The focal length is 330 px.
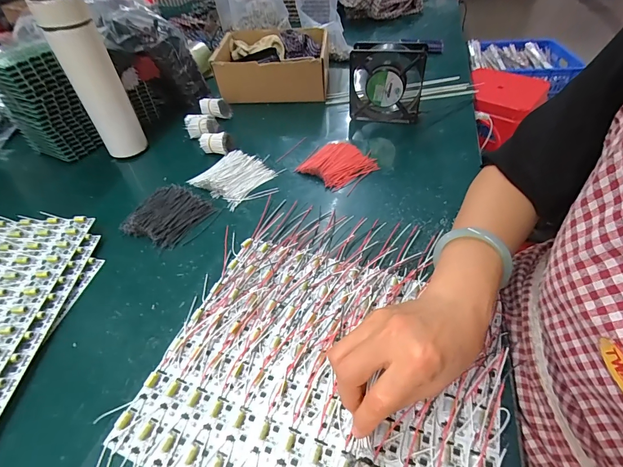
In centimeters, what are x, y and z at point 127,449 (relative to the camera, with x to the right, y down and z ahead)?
(-14.7, 17.2, 26.5)

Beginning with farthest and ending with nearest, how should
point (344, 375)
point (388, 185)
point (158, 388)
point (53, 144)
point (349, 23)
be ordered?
point (349, 23) → point (53, 144) → point (388, 185) → point (158, 388) → point (344, 375)

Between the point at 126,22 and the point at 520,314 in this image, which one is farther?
the point at 126,22

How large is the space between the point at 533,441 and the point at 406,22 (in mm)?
1156

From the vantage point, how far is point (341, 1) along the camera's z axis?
981 mm

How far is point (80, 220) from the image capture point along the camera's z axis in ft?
1.401

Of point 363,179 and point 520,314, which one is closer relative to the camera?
point 520,314

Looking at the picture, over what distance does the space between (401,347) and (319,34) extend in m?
0.690

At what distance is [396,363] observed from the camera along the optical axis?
221 millimetres

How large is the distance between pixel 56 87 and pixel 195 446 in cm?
54.1

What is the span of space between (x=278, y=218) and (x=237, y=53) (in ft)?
1.491

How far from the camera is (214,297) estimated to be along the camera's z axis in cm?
35.8

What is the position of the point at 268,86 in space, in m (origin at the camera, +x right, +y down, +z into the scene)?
(-0.081, -0.278, 0.629)

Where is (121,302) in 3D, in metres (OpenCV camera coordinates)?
(-0.209, 0.076, 0.366)

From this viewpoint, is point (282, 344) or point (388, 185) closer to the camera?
point (282, 344)

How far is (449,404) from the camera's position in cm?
26.9

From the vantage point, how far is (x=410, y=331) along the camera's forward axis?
0.228 metres

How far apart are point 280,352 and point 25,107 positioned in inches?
20.58

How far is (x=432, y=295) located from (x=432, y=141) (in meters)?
0.342

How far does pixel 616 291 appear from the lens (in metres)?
0.199

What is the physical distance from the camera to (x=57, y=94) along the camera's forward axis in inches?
19.89

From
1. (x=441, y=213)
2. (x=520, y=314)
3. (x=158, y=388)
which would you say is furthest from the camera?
(x=441, y=213)

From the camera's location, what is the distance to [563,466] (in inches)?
11.18
